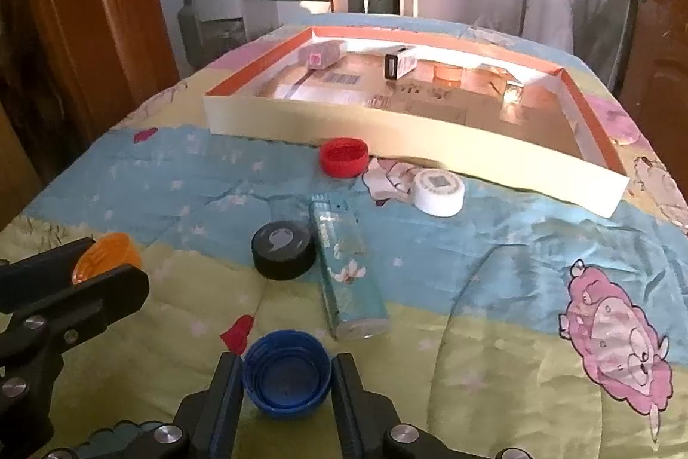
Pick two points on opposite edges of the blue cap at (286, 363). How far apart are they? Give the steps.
Physical size ≈ 3.0 cm
Edges: (286, 329), (288, 419)
Size in pixels = √((288 - 286)² + (419 - 329)²) = 90 px
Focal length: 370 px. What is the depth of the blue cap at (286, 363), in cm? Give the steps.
Distance = focal length · physical size / size in pixels = 370 · 3.0 / 90 = 12.3 cm
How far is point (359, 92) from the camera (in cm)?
28.3
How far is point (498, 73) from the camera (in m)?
0.287
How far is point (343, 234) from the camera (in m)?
0.170
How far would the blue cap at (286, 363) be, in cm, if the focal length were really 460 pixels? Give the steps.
Distance = focal length · physical size / size in pixels = 460 · 3.0 / 90 = 15.3 cm
